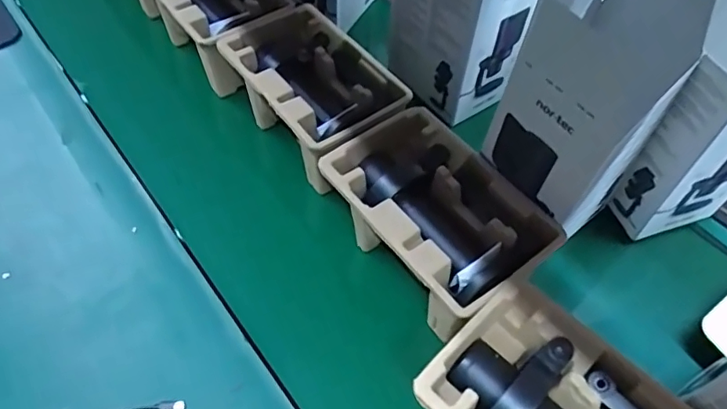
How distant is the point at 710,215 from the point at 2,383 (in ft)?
2.636

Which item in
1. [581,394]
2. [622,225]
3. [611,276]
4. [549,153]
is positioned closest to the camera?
[581,394]

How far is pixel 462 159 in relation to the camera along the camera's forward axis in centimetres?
56.7

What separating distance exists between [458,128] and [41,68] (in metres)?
0.587

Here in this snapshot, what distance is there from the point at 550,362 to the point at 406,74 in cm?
45.4

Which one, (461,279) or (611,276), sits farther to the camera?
(611,276)

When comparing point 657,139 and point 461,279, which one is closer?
point 461,279

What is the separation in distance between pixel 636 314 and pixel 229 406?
64.1 cm

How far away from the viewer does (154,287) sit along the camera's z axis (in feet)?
1.890

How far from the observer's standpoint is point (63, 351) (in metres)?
0.547

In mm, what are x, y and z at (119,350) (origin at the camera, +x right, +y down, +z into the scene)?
(-246, 147, 539)

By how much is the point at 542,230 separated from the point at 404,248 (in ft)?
0.450

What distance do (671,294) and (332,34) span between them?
61.5 cm

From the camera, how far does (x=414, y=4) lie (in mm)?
685

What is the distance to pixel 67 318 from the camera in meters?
0.556

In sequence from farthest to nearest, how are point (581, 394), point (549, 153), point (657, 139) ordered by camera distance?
point (657, 139) → point (549, 153) → point (581, 394)

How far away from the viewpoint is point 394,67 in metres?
0.768

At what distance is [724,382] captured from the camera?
1.335 ft

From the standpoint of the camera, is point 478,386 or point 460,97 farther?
point 460,97

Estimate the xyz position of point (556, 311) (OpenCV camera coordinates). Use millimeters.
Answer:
(165, 92, 457)

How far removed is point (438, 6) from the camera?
0.655 m

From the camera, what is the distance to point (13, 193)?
66.7 cm

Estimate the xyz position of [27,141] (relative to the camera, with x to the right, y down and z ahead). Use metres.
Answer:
(-0.446, -0.084, 0.708)
